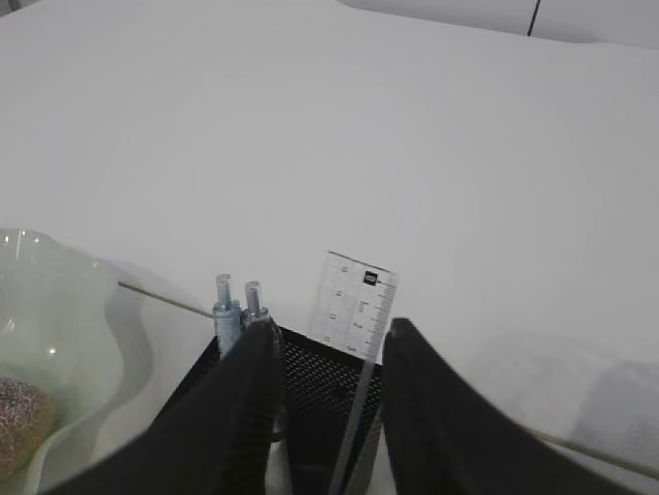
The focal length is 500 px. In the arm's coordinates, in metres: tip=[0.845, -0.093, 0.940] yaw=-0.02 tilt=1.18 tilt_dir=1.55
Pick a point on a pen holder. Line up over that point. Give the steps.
Pen holder: at (310, 396)
Where the gripper would land: (321, 488)
Error right in the image ≈ -0.005 m
Error up in the image ≈ 0.027 m
Image right, in the arm's axes = (cos(yaw), sin(yaw)) = (cos(-0.02), sin(-0.02)) = (1.000, -0.020)
Image up, in the arm's axes = (-sin(yaw), cos(yaw)) = (0.020, 1.000)
Move = error right · image right + error up · image up = -0.005 · (1.000, -0.020) + 0.027 · (0.020, 1.000) = (-0.004, 0.027) m
New position = tip + move = (0.845, -0.093) + (-0.004, 0.027) = (0.841, -0.066) m
Length of the move = √((-0.004)² + 0.027²) = 0.027 m
Lined up to begin with (within 0.02 m)? 0.027 ≥ 0.02, so no
